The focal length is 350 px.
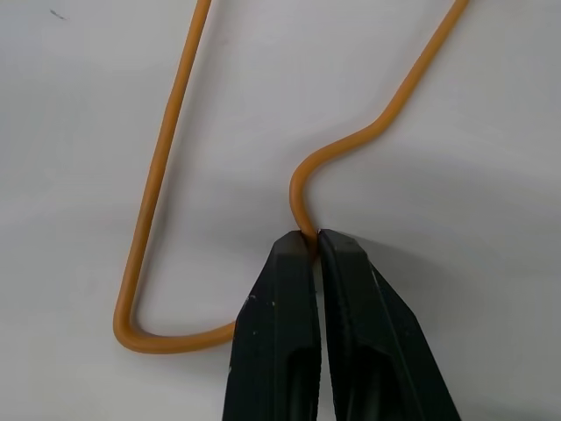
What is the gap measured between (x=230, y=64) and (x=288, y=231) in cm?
5.4

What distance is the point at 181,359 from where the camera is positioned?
95 millimetres

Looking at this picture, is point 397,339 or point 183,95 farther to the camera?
point 183,95

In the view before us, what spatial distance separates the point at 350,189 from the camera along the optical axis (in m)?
0.10

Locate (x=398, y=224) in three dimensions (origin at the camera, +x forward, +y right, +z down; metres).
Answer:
(0.097, 0.034, 0.003)

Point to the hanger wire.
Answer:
[159, 175]

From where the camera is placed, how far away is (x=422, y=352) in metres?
0.06

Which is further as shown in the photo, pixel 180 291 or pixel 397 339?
pixel 180 291

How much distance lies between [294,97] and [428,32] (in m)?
0.04

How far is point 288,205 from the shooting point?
0.327 ft

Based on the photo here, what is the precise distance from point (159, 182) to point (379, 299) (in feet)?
0.22

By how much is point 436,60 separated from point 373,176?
4.0 centimetres

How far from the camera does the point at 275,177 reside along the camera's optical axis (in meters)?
0.10

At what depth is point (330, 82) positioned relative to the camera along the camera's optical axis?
102 millimetres

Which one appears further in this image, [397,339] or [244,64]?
[244,64]

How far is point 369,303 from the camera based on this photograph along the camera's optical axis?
0.07 meters

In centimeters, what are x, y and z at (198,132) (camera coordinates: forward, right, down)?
(10.3, -2.3, -2.4)

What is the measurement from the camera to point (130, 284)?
0.10 meters
